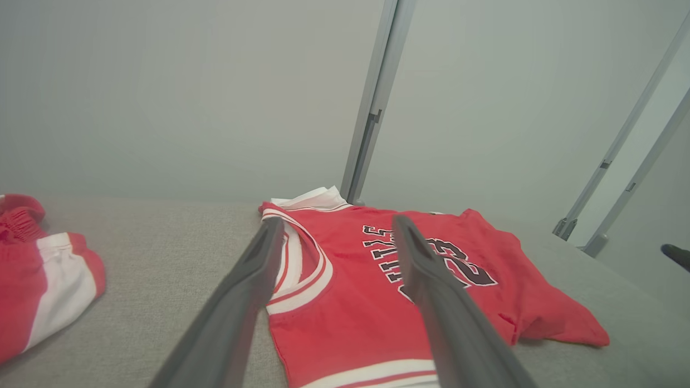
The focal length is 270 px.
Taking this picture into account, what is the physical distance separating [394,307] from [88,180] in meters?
0.670

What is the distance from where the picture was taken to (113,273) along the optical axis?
230 mm

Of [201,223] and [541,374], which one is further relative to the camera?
[201,223]

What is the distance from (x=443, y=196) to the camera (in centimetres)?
89.0

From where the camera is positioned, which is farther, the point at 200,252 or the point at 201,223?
the point at 201,223

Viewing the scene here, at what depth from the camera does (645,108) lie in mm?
928

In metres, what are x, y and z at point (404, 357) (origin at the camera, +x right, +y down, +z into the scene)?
(0.046, 0.128, 0.208)

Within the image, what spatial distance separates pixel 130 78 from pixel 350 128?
0.463 meters

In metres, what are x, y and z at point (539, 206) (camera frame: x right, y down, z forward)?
(0.748, 0.049, 1.039)

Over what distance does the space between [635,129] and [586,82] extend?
1.115 feet

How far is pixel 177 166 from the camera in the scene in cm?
60.1

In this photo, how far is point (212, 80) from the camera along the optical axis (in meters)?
0.551

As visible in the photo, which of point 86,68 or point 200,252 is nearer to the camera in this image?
point 200,252

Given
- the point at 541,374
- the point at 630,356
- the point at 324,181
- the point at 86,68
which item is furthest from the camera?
the point at 324,181

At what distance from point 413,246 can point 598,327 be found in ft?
1.131

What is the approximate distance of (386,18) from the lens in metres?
0.609

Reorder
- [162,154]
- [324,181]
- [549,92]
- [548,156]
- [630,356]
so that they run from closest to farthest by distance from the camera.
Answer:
[630,356], [162,154], [324,181], [549,92], [548,156]

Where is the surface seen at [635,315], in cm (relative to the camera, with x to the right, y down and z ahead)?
(40.8, 17.0, 35.7)

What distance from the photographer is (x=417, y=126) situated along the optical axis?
0.753m

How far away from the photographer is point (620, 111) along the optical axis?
0.929 m

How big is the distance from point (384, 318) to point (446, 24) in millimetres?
693

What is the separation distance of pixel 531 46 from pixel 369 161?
1.744 ft

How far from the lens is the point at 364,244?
34.2 centimetres
